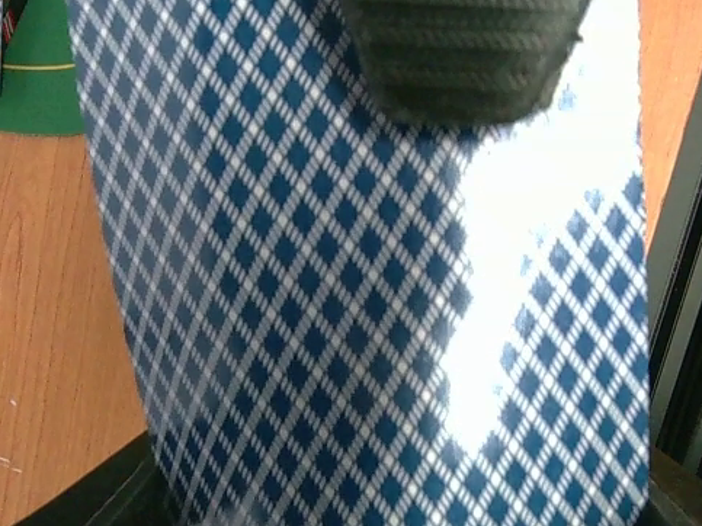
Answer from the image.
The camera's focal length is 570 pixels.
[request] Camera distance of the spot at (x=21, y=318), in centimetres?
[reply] 33.5 centimetres.
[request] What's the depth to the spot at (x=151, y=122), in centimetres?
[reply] 6.5 centimetres.
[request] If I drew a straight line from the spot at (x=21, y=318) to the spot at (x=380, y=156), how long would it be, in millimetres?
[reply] 340 millimetres.
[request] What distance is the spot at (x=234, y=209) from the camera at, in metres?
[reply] 0.062 metres.
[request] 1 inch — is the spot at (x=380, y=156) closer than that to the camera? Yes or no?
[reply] No.
